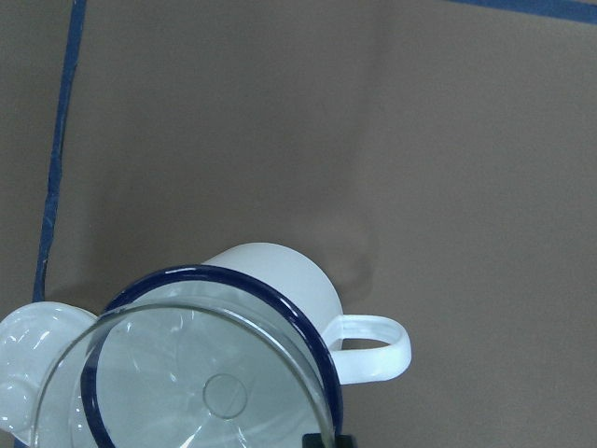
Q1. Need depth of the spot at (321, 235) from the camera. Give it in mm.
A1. About 263 millimetres.

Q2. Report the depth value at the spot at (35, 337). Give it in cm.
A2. About 28.5 centimetres.

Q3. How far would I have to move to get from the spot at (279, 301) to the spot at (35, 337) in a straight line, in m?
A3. About 0.209 metres.

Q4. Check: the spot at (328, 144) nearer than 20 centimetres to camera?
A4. Nope.

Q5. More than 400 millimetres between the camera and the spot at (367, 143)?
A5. Nope.

